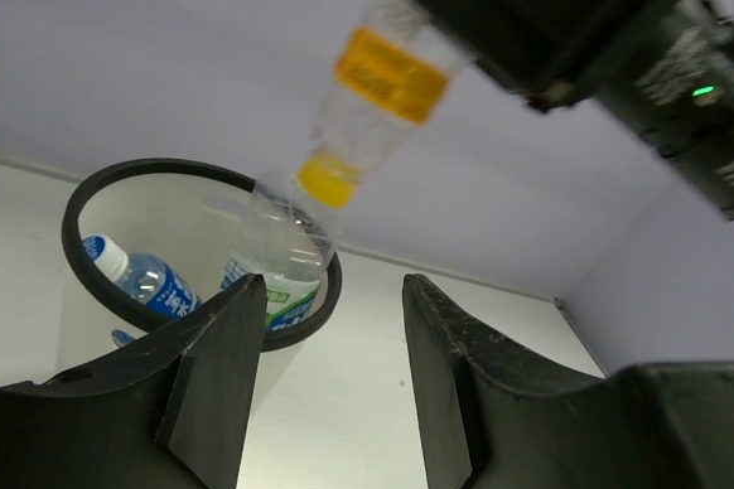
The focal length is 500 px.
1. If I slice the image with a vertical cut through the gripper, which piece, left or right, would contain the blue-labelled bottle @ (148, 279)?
left
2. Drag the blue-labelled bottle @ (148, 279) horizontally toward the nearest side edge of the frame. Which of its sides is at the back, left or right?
right
